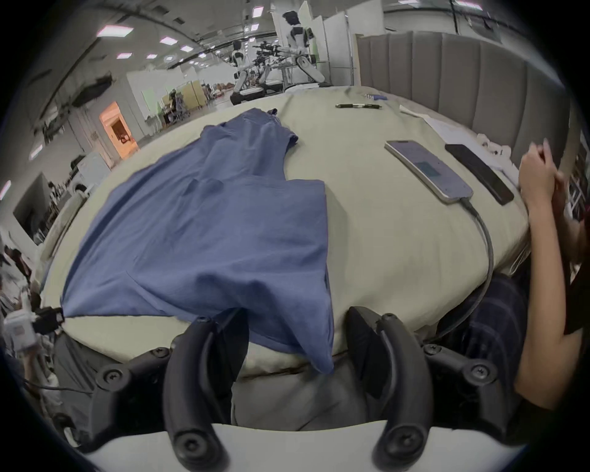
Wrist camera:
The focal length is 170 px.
Find the distance between the surface at (370, 293) and the camera. Roughly is fine.
Roughly 12 cm
Tell me how far into the scene the surface at (276, 369) sits, measured from the camera. Roughly is fine.
Roughly 10 cm
Next: the surface at (327, 178) or the surface at (261, 314), which is closer to the camera?
The surface at (261, 314)
what is distance of the surface at (251, 197) to the camera
Roughly is fine.
Roughly 18 cm
Give me the range from the camera to the surface at (245, 226). Roughly is fine.
Roughly 15 cm
